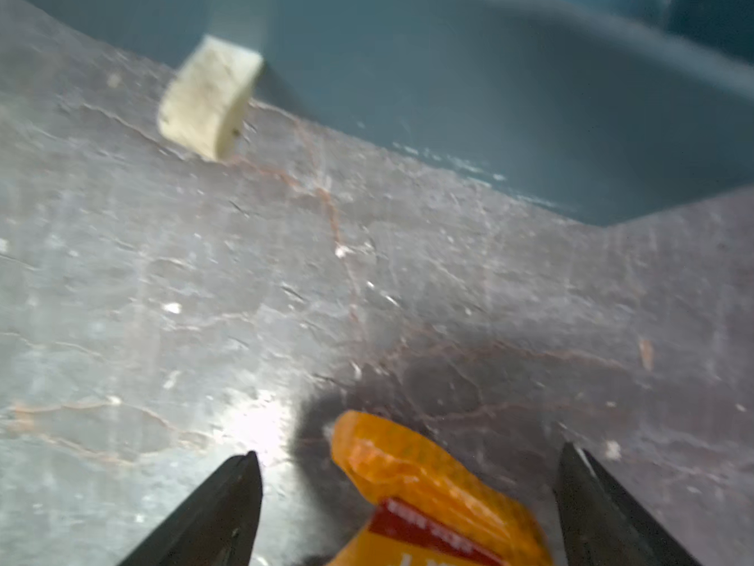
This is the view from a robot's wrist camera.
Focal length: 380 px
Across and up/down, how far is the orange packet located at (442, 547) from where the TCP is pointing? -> Needs 0.9 centimetres right and 0.8 centimetres down to point at the orange packet located at (442, 547).
